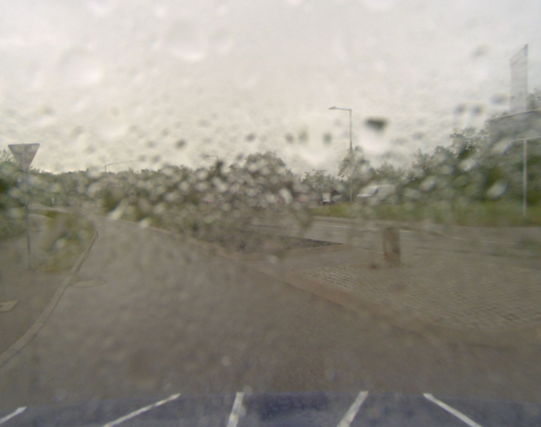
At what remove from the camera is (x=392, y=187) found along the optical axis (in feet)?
154

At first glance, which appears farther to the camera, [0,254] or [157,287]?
[0,254]

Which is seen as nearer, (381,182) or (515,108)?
(515,108)

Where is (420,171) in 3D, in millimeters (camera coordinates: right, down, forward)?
(18515, -5257, 47207)

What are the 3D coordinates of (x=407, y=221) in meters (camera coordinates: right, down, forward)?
(7.79, 0.45, 21.83)

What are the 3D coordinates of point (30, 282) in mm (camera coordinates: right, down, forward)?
(-5591, 1613, 8061)

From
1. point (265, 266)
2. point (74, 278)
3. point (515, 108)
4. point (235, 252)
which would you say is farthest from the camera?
point (515, 108)

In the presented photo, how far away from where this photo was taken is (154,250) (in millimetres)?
13680

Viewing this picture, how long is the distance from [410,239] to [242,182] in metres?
33.7

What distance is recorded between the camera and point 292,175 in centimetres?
6366

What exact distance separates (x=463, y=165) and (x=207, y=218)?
5085 centimetres

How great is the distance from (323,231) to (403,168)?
121ft

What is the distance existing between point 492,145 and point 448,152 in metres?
62.5

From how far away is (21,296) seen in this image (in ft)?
22.6

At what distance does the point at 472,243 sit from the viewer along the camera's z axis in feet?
42.1

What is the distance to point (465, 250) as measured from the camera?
37.0ft

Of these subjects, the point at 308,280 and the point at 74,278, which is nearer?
the point at 308,280

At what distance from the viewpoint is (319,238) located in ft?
52.8

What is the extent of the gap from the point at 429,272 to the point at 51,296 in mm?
7474

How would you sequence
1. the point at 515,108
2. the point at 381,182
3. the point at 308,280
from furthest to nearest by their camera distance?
1. the point at 381,182
2. the point at 515,108
3. the point at 308,280

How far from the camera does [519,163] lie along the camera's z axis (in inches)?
1344

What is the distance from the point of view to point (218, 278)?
845 cm

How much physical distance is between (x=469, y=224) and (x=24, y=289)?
17.2 metres
